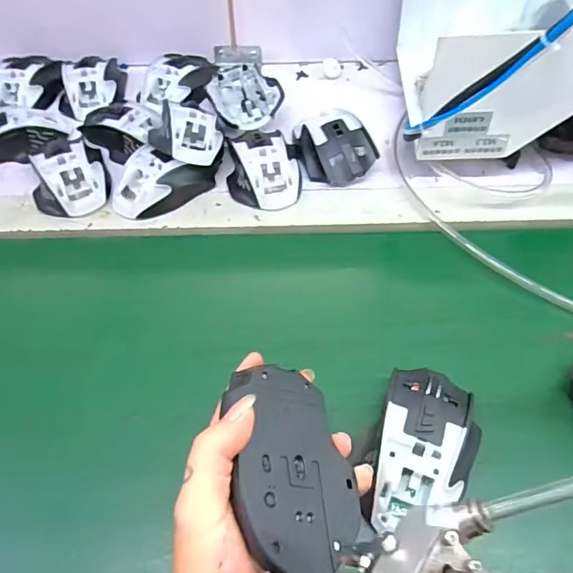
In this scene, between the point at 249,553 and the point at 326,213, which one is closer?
the point at 249,553

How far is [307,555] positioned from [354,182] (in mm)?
360

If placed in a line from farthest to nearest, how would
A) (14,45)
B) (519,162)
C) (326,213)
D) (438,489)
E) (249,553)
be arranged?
1. (14,45)
2. (519,162)
3. (326,213)
4. (438,489)
5. (249,553)

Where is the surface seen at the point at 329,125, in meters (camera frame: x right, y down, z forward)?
(0.044, -0.165, 0.501)

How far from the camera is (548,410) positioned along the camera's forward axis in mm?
379

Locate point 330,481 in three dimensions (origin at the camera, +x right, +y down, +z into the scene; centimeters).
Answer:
(2.4, 10.6, 26.5)

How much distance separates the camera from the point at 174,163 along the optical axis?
474mm

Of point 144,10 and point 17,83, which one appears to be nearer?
point 17,83

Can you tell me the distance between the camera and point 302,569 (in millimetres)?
226

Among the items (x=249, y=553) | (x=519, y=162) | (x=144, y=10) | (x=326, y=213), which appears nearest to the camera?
(x=249, y=553)

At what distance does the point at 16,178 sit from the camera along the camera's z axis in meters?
0.52

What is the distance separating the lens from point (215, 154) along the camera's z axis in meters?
0.48

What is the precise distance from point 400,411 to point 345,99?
1.343 feet

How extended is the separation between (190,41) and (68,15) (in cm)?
50.8

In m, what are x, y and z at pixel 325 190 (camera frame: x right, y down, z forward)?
(0.039, -0.097, 0.496)

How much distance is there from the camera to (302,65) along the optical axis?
63.9cm

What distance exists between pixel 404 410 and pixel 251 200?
25.1 centimetres

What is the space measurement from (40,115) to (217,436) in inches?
18.74

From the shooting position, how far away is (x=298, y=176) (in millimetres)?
488

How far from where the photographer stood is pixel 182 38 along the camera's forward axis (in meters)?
0.64

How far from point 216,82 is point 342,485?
47.2cm

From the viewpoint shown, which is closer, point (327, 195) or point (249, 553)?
point (249, 553)

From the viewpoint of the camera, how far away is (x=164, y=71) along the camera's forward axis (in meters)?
0.58
